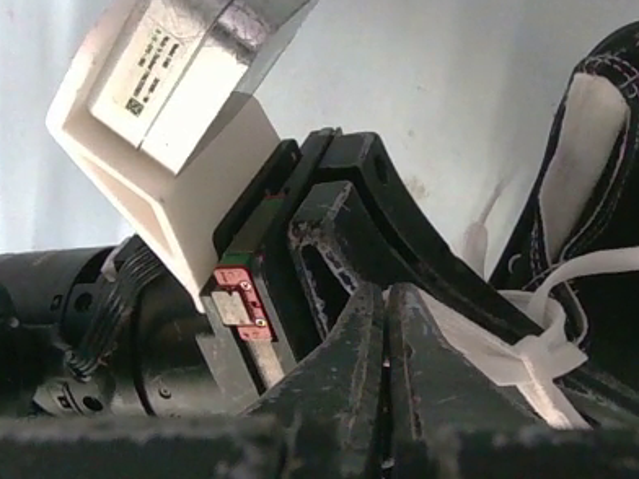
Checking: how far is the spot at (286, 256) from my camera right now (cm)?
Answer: 15.7 cm
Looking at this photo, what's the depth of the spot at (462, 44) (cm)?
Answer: 25.8 cm
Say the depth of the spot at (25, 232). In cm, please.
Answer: 52.9 cm
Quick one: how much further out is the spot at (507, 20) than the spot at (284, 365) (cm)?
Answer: 8.2 cm
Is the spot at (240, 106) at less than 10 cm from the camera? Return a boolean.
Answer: false
